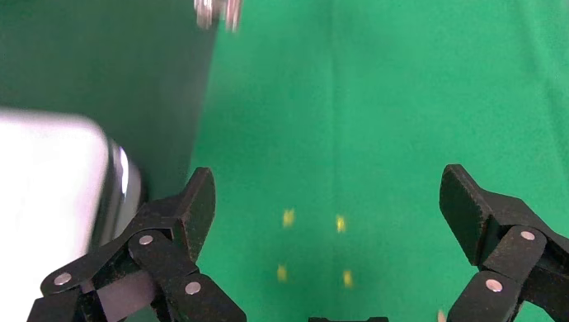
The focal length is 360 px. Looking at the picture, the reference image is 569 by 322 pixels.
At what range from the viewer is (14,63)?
496 mm

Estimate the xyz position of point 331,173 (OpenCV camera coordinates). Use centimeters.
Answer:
(5.7, 1.6, 43.6)

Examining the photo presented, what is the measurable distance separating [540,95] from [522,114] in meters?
0.045

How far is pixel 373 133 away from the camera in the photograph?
0.453 meters

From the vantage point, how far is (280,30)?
497 millimetres

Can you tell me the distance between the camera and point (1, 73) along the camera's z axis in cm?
49.2

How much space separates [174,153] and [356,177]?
0.225 meters

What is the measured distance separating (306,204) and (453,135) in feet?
0.692

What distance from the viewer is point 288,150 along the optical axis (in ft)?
1.469

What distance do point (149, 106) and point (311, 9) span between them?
25.8 cm

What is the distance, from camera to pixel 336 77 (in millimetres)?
478

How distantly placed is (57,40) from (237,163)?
12.32 inches

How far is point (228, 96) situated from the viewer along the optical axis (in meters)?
0.474

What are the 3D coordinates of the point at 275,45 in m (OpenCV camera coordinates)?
(-0.012, -0.157, 0.491)

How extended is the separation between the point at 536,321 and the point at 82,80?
62.4cm

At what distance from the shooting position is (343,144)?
0.449m

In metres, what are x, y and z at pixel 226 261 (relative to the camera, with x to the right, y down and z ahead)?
(-0.064, 0.111, 0.404)

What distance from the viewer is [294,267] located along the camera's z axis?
1.316ft
